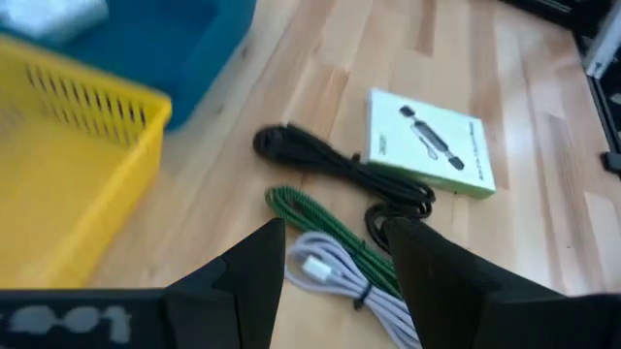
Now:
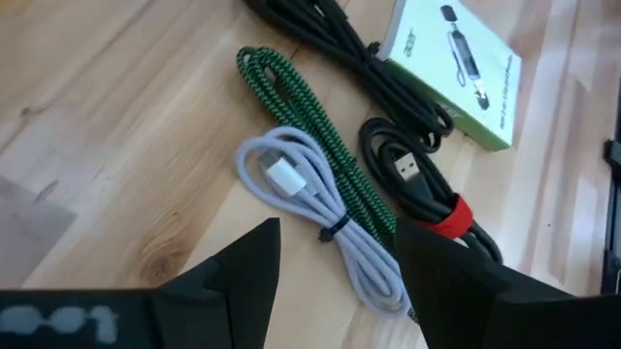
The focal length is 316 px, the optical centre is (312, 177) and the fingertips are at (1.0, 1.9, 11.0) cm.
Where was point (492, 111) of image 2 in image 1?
[469, 169]
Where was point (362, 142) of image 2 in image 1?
[368, 226]
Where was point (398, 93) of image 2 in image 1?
[384, 184]
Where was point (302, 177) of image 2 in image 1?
[328, 266]
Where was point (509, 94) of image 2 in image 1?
[480, 151]
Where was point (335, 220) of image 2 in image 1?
[361, 291]
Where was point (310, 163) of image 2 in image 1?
[331, 254]
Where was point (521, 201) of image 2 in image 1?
[529, 232]
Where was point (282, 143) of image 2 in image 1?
[308, 245]
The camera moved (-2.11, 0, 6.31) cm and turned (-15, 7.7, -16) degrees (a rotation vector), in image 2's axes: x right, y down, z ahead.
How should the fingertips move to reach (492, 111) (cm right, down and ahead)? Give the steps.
Match in image 1: (469, 169)
Lens distortion: small
Without the rotation = (469, 169) rotated by (15, -7.7, 16) degrees = (430, 125)
Parallax in x = 430 - 492 = -62 px
Pixels from centre = 430 - 312 = 118 px
Depth = (focal length * move right - pixels from centre * move ahead) / parallax = (316 * (-2.11) - 118 * 6.31) / (-62) = (-666.76 - 744.58) / (-62) = -1411.34 / (-62) = 22.8 cm
Right of the camera: about 13.2 cm
Down from the camera: about -4.8 cm
From the fingertips = (right, down, depth) - fingertips = (13.2, -4.8, 22.8) - (1.0, 1.9, 11.0) = (12.2, -6.7, 11.8) cm
Between the fingers? no
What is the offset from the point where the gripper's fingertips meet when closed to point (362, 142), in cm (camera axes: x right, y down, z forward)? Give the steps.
Match in image 1: (368, 226)
Lens distortion: small
Without the rotation = (368, 226) rotated by (15, -7.7, 16) degrees = (321, 151)
Parallax in x = 321 - 362 = -41 px
Pixels from centre = 321 - 312 = 9 px
Depth = (focal length * move right - pixels from centre * move ahead) / parallax = (316 * (-2.11) - 9 * 6.31) / (-41) = (-666.76 - 56.79) / (-41) = -723.55 / (-41) = 17.6 cm
Right of the camera = (x - centre x) * depth / focal length = (362 - 312) * 17.6 / 316 = 2.8 cm
Down from the camera = (y - centre y) * depth / focal length = (142 - 177) * 17.6 / 316 = -1.9 cm
From the fingertips = (right, down, depth) - fingertips = (2.8, -1.9, 17.6) - (1.0, 1.9, 11.0) = (1.8, -3.8, 6.6) cm
Between the fingers? no
